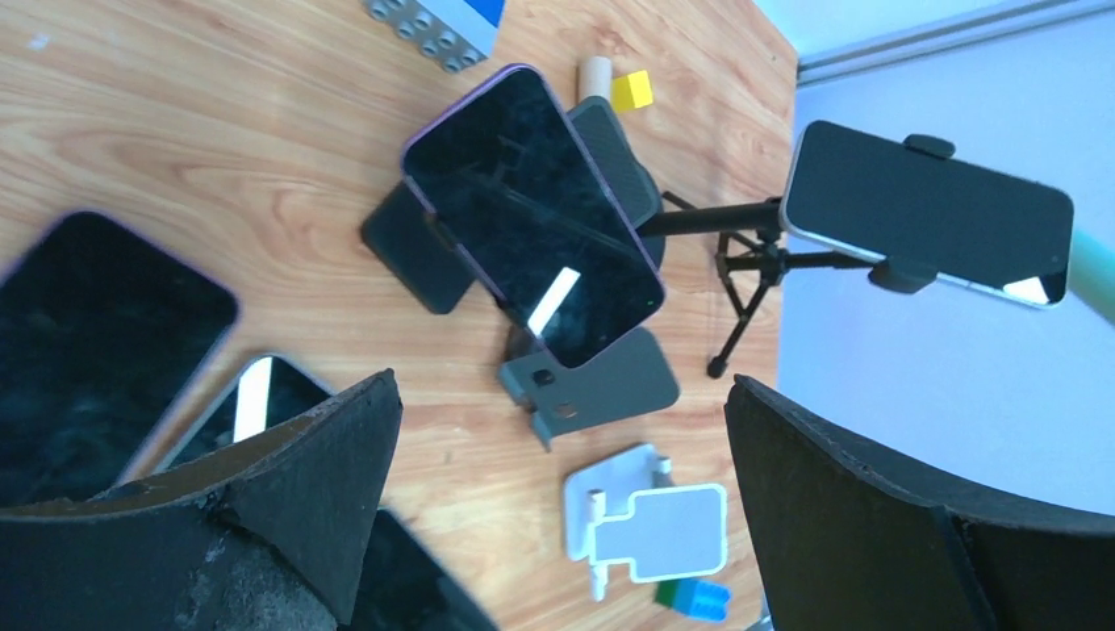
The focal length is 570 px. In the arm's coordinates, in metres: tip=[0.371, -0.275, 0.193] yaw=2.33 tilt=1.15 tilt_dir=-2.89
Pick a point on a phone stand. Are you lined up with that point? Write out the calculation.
Phone stand: at (648, 525)
Where the gripper would land if it went straight down: (293, 362)
Error right in the picture ≈ 0.215 m
Error up in the picture ≈ -0.113 m
Picture right, in the arm's axes = (cos(yaw), sin(yaw)) = (cos(2.33), sin(2.33)) = (-0.688, 0.725)
Picture up, in the arm's axes = (-sin(yaw), cos(yaw)) = (-0.725, -0.688)
Move = error right × picture right + error up × picture up = 0.215 × (-0.688, 0.725) + (-0.113) × (-0.725, -0.688) = (-0.066, 0.234) m
New position = tip + move = (0.371, -0.275) + (-0.066, 0.234) = (0.305, -0.041) m
Distance to move = √((-0.066)² + 0.234²) = 0.243 m
Lined up (within 0.02 m)? 0.243 ≥ 0.02, so no
